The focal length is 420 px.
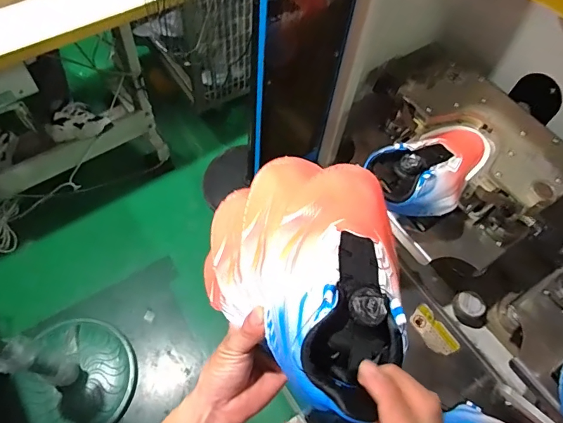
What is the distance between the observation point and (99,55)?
161.8cm

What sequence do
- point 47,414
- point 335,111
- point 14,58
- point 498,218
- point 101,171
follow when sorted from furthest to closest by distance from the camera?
1. point 101,171
2. point 47,414
3. point 14,58
4. point 335,111
5. point 498,218

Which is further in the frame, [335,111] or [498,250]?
[335,111]

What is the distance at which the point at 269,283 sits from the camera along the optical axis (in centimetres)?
36.4

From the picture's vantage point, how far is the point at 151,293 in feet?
5.32

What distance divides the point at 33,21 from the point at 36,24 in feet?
0.04

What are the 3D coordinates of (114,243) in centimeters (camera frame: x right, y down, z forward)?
(-70.9, 13.7, 175.7)

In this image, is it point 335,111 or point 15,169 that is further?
point 15,169

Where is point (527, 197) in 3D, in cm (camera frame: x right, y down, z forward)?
(34.2, -1.9, 59.7)

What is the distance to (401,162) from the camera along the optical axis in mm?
606

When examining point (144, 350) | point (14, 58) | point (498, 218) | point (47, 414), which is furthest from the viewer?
point (144, 350)

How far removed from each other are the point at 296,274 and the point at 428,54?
1.987ft

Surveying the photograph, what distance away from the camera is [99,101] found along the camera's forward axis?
2.08 m

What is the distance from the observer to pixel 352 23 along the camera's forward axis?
60.2 centimetres

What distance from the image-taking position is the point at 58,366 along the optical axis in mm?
1246

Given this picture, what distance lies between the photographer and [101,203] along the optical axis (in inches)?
71.29

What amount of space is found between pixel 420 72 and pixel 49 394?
1462 millimetres

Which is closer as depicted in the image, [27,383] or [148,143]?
[27,383]

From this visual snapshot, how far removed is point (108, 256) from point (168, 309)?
0.37m

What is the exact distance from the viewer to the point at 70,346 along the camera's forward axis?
4.690 feet

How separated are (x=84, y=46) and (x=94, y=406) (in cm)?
128.5

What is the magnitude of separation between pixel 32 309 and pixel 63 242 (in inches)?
11.41

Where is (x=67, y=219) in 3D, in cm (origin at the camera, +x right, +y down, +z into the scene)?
(-91.2, 3.5, 176.4)
